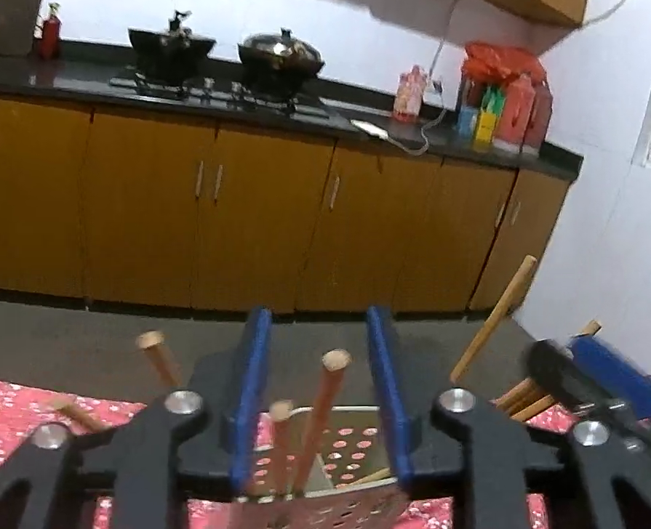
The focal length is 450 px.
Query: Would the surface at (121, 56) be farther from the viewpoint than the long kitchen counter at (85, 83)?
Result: yes
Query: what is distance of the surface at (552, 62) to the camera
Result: 6.1 feet
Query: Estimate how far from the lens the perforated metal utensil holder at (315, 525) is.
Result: 0.8 feet
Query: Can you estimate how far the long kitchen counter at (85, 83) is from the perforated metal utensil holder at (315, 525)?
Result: 4.4 feet
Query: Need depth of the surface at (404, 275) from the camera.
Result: 5.7 feet
